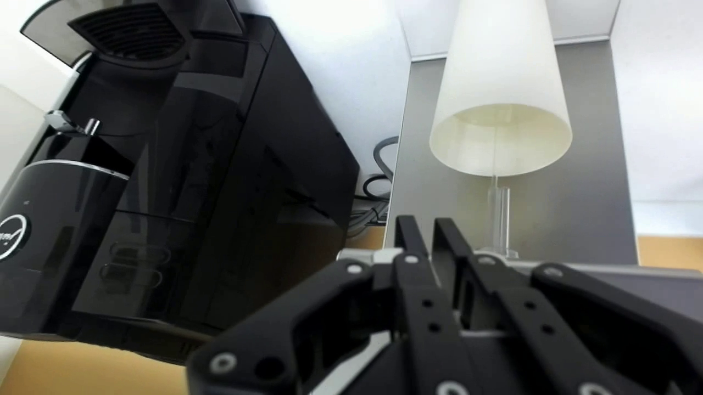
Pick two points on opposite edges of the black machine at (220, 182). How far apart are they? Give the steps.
Actual size ≈ 38.8 cm
Edges: (25, 159), (352, 199)
Size in the image = √((352 − 25)² + (199 − 159)²) = 329 px
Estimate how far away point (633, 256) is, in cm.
26.9
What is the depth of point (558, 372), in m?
0.074
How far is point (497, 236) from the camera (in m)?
0.244
